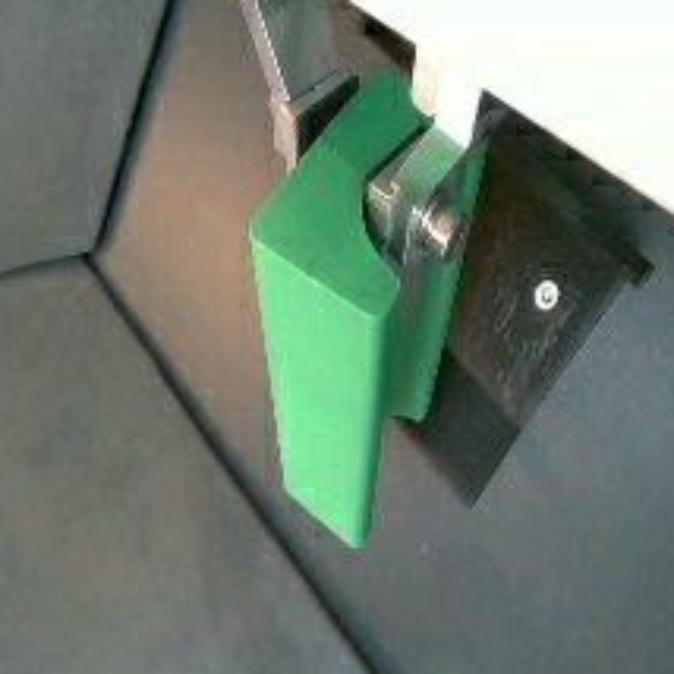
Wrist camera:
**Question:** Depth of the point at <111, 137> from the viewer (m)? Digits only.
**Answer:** 0.344

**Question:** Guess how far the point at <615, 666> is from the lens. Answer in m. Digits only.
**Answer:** 0.234

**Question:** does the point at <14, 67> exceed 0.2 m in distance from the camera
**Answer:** Yes

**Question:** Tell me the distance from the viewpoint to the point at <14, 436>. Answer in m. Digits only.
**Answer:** 0.336

